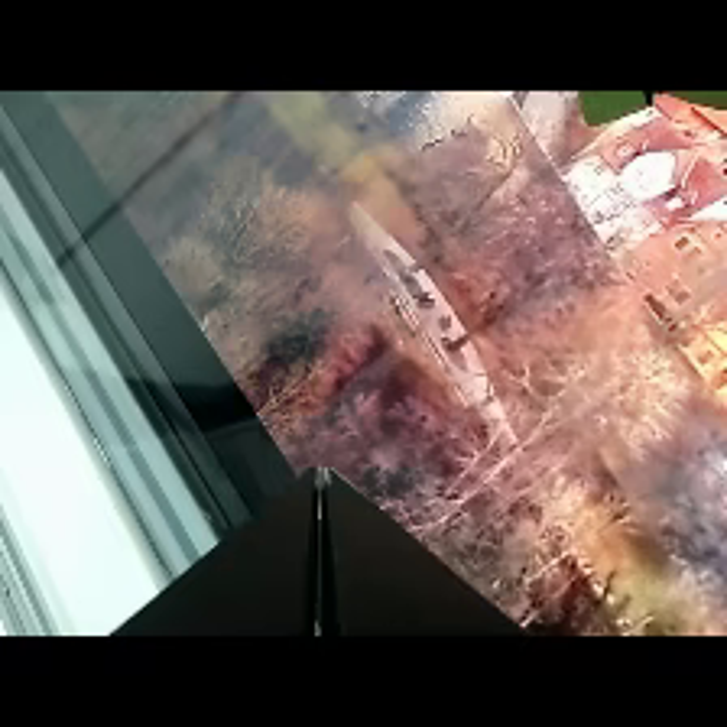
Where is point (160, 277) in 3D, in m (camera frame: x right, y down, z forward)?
(-0.109, -0.089, 0.524)

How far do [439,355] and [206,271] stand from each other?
0.178 meters

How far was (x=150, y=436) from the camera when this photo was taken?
0.494 m

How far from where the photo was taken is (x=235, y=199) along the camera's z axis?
50.8 cm

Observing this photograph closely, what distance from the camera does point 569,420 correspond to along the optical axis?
1.265 ft

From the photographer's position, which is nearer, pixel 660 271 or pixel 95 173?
pixel 660 271

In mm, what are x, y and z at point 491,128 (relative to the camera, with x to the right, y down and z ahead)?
(105, -164, 443)

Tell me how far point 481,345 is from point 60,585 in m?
0.314

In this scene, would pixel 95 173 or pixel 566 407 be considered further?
pixel 95 173

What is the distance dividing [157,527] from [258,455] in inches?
3.28

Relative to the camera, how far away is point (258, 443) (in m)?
0.459

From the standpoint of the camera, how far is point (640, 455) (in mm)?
369

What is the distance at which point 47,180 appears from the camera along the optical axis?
1.939ft

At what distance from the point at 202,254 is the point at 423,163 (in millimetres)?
159

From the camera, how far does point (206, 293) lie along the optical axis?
50.0 centimetres

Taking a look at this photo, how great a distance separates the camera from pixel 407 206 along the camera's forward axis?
452mm

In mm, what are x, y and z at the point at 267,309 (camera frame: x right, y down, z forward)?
(-31, -60, 476)

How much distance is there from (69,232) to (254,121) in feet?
0.548

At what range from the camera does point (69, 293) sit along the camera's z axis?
55.4cm

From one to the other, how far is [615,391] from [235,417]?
0.732 ft
